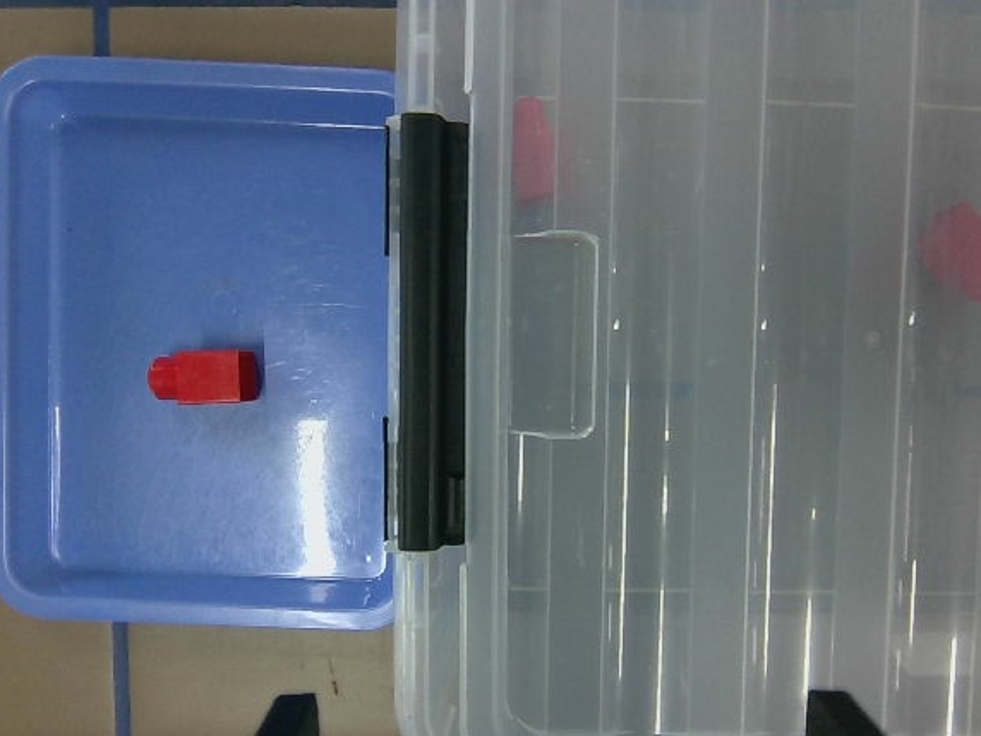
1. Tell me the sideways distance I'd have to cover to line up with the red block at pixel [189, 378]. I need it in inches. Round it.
Best guess: 8 inches left.
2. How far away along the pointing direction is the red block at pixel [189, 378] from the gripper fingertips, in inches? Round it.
The red block at pixel [189, 378] is 12 inches ahead.
